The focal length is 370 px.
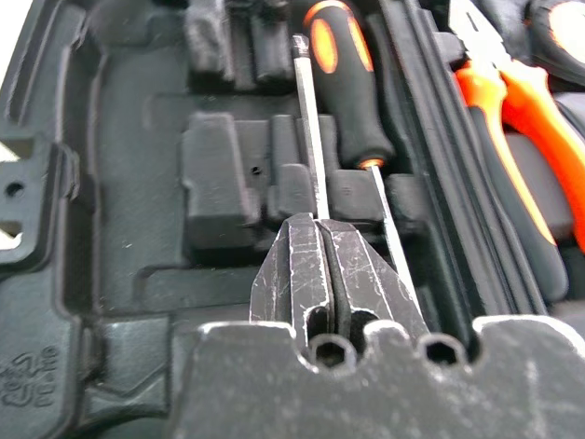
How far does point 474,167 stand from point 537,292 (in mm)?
46

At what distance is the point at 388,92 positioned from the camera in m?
0.147

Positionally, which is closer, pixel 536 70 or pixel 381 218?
pixel 381 218

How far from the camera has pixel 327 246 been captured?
0.082 m

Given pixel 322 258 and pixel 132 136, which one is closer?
pixel 322 258

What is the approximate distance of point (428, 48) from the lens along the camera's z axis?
0.506 ft

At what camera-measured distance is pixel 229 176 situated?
4.69 inches

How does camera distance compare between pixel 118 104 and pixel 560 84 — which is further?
pixel 560 84

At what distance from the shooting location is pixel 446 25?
0.174 meters

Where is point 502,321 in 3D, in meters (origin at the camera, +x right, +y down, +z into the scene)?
(0.029, 0.014, 0.051)

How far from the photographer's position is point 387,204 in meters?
0.129

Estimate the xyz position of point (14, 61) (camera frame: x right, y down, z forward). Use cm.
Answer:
(-9.1, -5.2, 11.9)

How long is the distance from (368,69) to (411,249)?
0.247 ft

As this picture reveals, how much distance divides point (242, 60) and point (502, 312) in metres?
0.136

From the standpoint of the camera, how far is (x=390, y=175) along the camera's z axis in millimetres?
134

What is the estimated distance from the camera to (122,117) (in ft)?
0.468

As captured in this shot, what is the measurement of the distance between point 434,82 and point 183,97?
10.2cm
